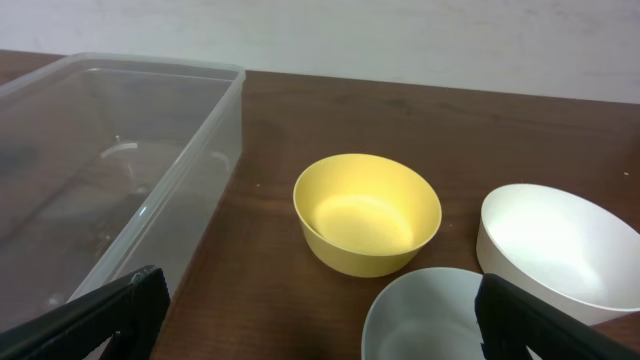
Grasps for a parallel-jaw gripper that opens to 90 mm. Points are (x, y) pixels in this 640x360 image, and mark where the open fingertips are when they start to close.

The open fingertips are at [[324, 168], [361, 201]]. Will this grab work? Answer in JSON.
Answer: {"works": true}

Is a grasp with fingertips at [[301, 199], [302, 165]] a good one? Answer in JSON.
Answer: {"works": false, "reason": "finger_hits_object"}

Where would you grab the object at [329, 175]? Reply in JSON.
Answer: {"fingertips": [[394, 235], [451, 235]]}

